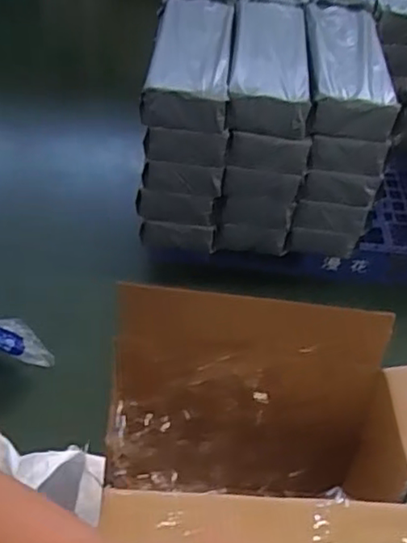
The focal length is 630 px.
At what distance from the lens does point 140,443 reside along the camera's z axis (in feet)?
3.482

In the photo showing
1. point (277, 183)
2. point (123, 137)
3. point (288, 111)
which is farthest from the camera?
point (123, 137)

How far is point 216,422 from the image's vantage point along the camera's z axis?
103.4cm

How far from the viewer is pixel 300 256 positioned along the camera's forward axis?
219.4 centimetres

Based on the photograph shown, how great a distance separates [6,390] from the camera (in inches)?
72.53

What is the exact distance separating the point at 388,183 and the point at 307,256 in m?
0.543

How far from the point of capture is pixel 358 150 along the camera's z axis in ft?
5.904

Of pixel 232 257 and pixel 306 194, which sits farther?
pixel 232 257

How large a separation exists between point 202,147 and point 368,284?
0.877 m

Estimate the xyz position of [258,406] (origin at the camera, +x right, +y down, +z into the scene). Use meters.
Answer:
(0.086, 0.213, 1.011)

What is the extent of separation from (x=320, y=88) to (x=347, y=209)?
0.377 meters

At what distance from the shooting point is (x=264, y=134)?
5.741 feet

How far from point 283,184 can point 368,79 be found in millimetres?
384

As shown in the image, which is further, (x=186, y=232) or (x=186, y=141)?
(x=186, y=232)

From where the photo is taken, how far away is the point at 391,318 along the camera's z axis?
0.891m

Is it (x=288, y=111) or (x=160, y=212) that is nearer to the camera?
(x=288, y=111)

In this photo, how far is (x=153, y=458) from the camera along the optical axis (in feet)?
3.533

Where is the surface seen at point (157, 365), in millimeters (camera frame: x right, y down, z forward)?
(-74, 151, 1018)

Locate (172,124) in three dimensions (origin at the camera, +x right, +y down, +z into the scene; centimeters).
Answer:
(-8.3, -39.0, 167.7)

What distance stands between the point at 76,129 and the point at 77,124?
0.069ft

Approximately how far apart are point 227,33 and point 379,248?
2.846 feet

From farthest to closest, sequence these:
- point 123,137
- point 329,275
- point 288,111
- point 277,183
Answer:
point 123,137, point 329,275, point 277,183, point 288,111

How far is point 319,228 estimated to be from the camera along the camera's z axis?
6.500 feet
